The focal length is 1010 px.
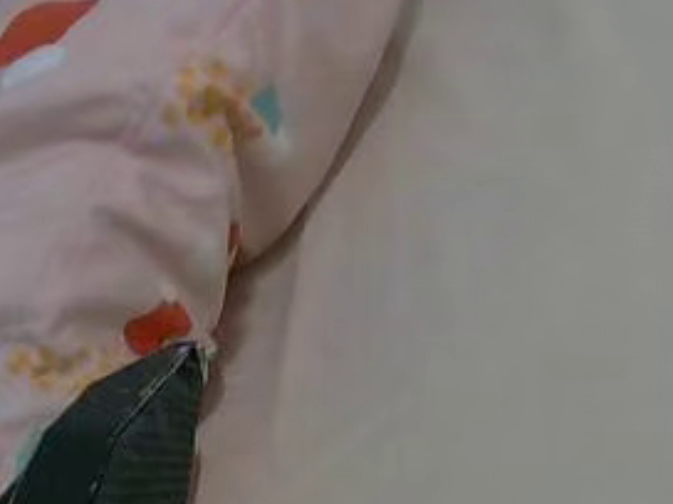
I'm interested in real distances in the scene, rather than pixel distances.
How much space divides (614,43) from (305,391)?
0.873ft

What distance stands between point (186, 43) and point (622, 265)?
0.195m

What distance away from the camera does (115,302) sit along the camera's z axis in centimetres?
34.8

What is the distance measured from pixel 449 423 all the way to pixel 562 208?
0.124 m

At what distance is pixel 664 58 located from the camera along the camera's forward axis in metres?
0.498

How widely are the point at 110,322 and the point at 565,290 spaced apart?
0.172 m

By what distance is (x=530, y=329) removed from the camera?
14.90 inches

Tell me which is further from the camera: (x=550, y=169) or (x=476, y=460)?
(x=550, y=169)

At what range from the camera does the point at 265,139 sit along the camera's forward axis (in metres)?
0.436

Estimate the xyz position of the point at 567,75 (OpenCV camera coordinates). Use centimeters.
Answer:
(12.3, -9.4, 52.1)

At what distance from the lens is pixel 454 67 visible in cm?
57.5

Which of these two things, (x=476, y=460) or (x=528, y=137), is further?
(x=528, y=137)

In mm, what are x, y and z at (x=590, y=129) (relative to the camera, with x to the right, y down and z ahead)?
(122, -59, 472)

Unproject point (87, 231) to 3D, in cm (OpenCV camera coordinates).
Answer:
(-8.3, -0.7, 34.7)

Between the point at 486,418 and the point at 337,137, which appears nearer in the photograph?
the point at 486,418

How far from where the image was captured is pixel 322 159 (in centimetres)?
48.1

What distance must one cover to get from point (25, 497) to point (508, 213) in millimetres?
377

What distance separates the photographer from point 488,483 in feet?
1.078

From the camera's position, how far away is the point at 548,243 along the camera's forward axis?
1.361ft

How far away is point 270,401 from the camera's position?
15.91 inches

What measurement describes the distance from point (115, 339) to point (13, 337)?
0.040 meters
